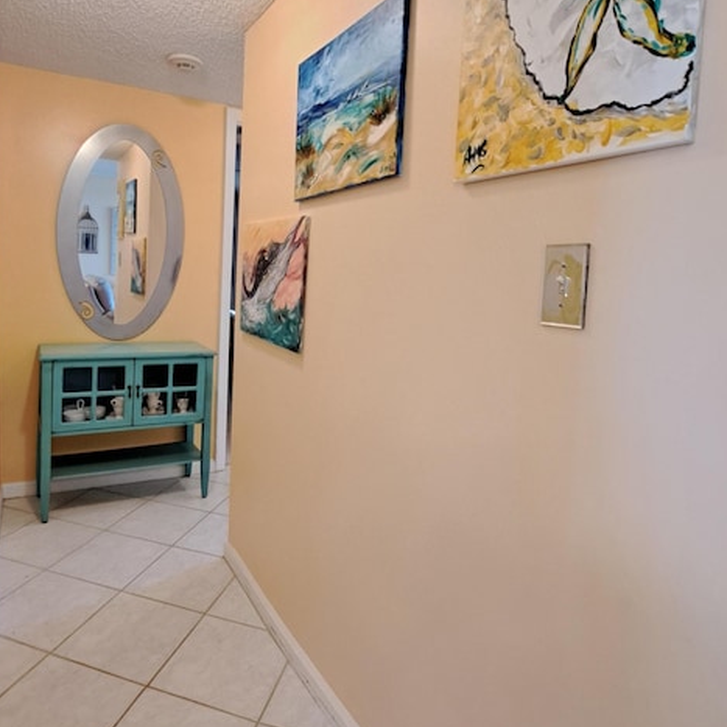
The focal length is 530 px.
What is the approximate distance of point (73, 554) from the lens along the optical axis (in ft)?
7.42

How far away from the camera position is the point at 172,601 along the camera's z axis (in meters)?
2.03

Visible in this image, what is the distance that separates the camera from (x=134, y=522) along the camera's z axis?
2.60m

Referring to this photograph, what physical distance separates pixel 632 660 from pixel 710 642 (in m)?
0.13

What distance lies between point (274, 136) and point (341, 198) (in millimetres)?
545

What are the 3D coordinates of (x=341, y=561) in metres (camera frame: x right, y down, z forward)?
(-0.07, 0.55, 1.54)

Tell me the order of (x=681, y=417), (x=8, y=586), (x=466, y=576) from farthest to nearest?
(x=8, y=586) > (x=466, y=576) > (x=681, y=417)

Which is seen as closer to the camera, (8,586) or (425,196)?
(425,196)

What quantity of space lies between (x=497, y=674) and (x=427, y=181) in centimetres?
101

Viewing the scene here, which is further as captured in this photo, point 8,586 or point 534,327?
point 8,586

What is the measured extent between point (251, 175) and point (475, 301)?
129 cm

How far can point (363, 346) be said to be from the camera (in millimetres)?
1408

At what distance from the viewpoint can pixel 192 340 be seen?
3098mm

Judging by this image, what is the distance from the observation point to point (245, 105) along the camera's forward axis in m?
2.02

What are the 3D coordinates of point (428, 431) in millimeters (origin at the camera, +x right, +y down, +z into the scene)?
(139, 147, 1213)

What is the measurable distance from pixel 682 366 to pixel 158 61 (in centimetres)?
247

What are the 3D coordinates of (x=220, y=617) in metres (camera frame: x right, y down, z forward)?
(-0.53, 0.92, 1.97)

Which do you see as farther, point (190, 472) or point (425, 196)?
point (190, 472)

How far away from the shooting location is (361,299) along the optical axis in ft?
4.61

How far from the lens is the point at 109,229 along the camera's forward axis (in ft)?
8.98

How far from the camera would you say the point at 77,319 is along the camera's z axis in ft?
8.94

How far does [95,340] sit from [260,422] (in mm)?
1391

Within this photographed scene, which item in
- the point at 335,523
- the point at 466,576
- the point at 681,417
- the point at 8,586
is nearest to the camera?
the point at 681,417
